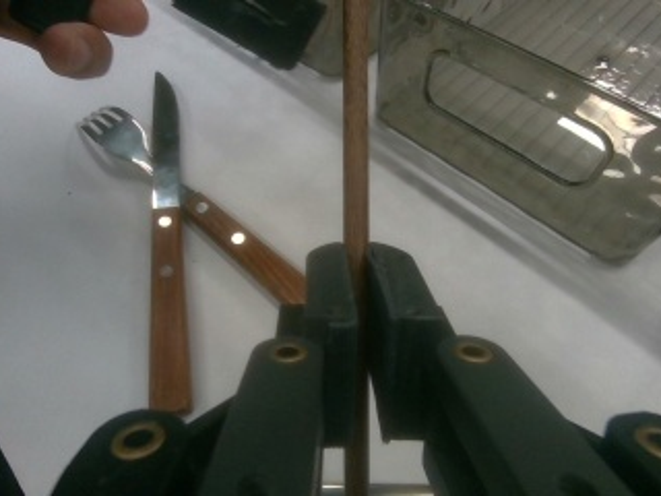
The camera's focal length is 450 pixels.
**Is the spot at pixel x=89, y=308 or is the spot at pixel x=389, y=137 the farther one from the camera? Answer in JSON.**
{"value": "spot at pixel x=389, y=137"}

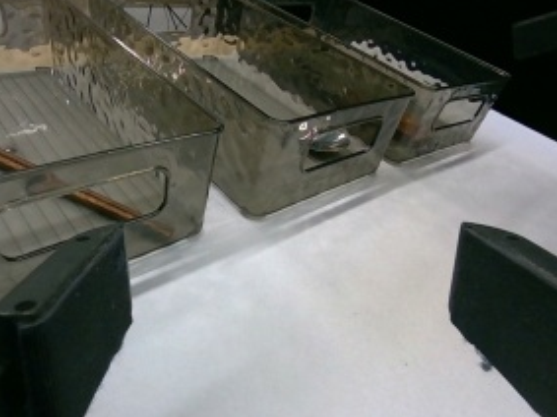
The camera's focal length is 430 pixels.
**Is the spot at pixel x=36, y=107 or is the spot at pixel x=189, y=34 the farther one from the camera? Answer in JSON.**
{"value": "spot at pixel x=189, y=34"}

